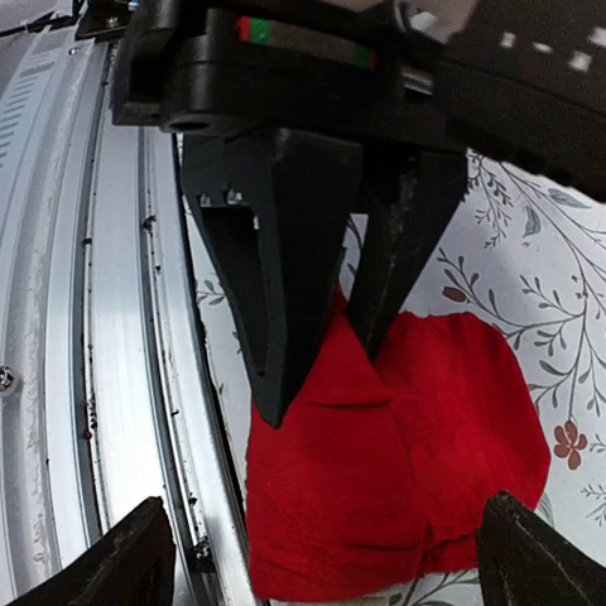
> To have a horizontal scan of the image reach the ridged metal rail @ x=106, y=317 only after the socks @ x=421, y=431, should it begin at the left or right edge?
Right
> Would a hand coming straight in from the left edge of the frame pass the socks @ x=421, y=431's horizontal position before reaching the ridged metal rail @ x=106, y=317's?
No
